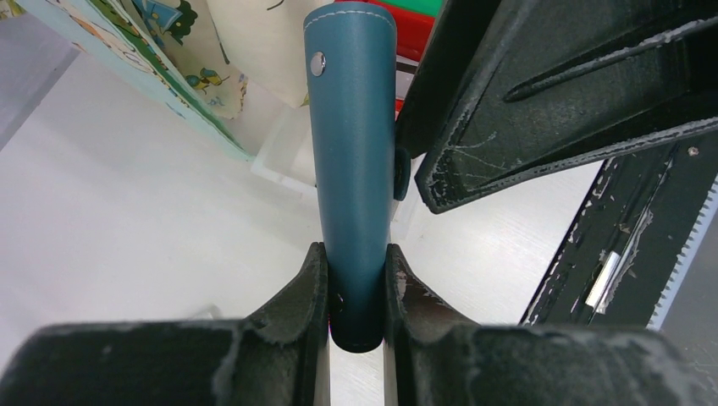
Q1. How far into the scene is the card holder at pixel 356,169, counting from the camera? Answer in a sentence.
A1. It's roughly 107 mm from the lens.

Q2. Which is closer: the spot at 552,157, the spot at 633,209? Tell me briefly.
A2. The spot at 552,157.

Q3. From the camera's viewpoint, is the spot at 593,201 closer in than the small snap stud at pixel 317,63?
A3. No.

Q4. How far does the camera sit from the spot at 490,104? Tell me briefly.
A4. 93 mm.

Q5. From this vantage point, how far off is the spot at 201,204? Tell me briefly.
A5. 468 mm.

Q6. how far is the small snap stud at pixel 317,63 from the card holder at pixel 356,169 in real life
Answer in a sentence.
A6. My estimate is 32 mm.

Q7. So how far away from us is the spot at 532,123 in this picture? Tell me briefly.
A7. 95 mm, roughly.

Q8. Work out how far the spot at 696,260 is from the camera's viewpoint. Answer in a sentence.
A8. I'd estimate 412 mm.

